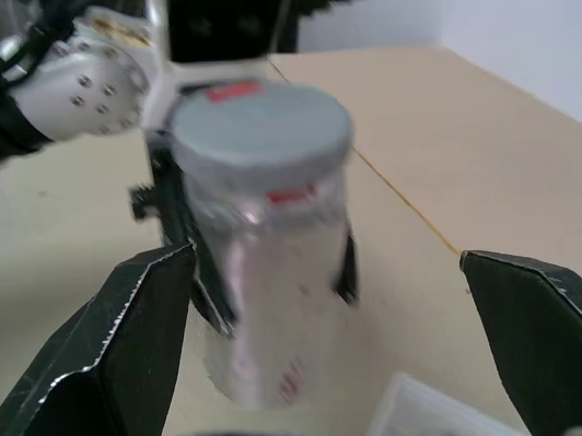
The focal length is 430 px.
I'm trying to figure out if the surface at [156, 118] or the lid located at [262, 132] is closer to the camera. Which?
the lid located at [262, 132]

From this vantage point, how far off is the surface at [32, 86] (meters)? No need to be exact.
0.22 m

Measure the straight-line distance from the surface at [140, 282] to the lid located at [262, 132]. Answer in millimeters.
59 mm

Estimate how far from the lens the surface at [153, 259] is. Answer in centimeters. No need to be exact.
8 cm

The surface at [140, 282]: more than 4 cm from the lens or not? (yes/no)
yes

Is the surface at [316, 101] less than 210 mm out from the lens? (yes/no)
yes

